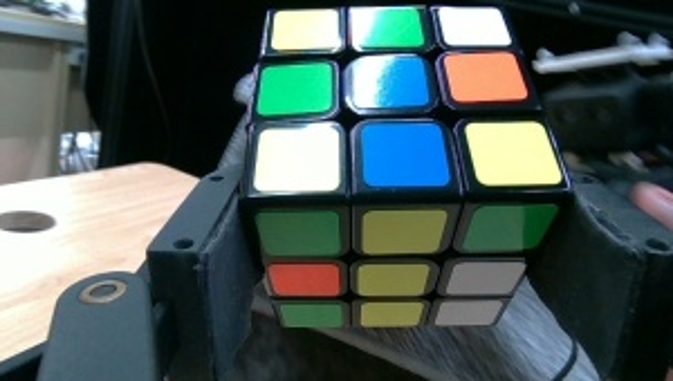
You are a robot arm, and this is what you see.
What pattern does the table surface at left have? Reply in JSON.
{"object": "table surface", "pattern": "light wood grain"}
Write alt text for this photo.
A scrambled puzzle cube sits between two black gripper jaws, with a wooden table to the left.
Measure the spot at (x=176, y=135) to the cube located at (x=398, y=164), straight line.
1555 mm
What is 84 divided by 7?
Twelve
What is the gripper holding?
A scrambled Rubik's cube
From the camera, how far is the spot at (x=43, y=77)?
1687 mm
